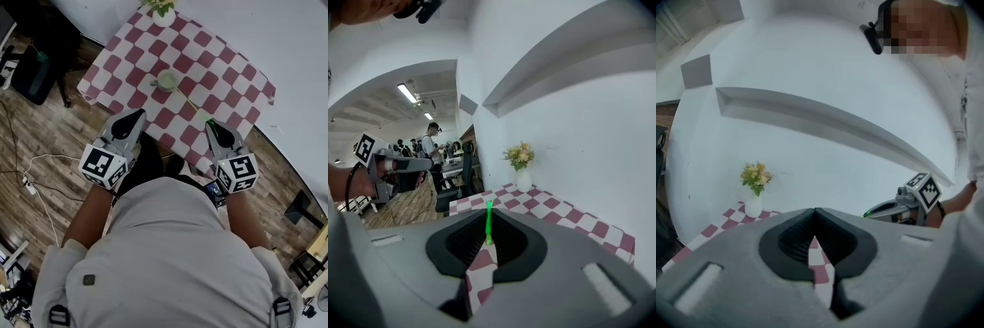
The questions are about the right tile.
Between the spot at (x=871, y=131) and the vase near (x=754, y=205), the greater distance from the camera belongs to the spot at (x=871, y=131).
Between the spot at (x=886, y=155) and the spot at (x=803, y=173), the greater distance from the camera belongs to the spot at (x=886, y=155).
Between the spot at (x=832, y=79) and the spot at (x=880, y=241), the greater distance from the camera belongs to the spot at (x=832, y=79).
Seen from the camera, the spot at (x=860, y=174) lies at a depth of seventy-three centimetres.
The distance from the camera to the spot at (x=816, y=166) is sixty-five centimetres.
Measured in 3D, the distance from the vase near (x=754, y=205) to the spot at (x=886, y=155) is one hundred seven centimetres.
